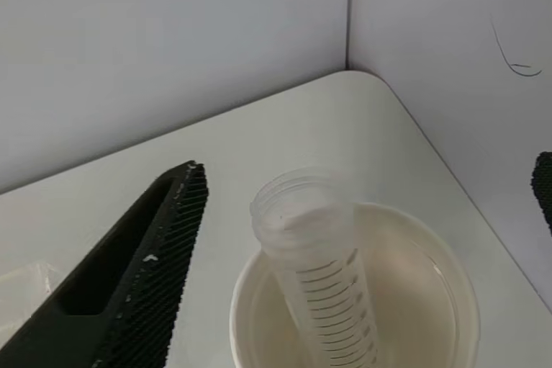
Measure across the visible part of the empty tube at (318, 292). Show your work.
True size ≈ 2.9 cm
Endpoints: (288, 306), (365, 273)
Apparent size = √((365 - 288)² + (306 - 273)²) = 84 px
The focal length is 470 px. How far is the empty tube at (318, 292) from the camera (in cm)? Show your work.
Distance = focal length × true size / apparent size = 470 × 2.9 / 84 = 16.2 cm
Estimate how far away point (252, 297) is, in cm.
15.2
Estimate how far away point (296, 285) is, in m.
0.159
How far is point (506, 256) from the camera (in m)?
0.253
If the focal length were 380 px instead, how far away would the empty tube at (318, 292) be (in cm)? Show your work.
Distance = focal length × true size / apparent size = 380 × 2.9 / 84 = 13.1 cm
